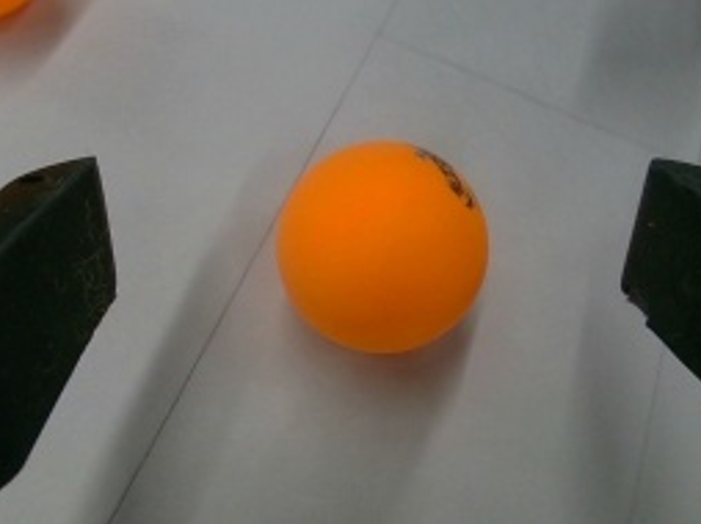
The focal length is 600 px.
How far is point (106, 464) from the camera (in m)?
0.114
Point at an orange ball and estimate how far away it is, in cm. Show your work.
Pixel: (382, 222)
Edges: (277, 246), (487, 246)
Size in the image = 487 − 277 = 210 px
Actual size ≈ 3.7 cm
Depth = focal length × actual size / size in the image = 600 × 3.7 / 210 = 10.6 cm
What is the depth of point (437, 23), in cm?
17.1
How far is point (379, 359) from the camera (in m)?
0.128
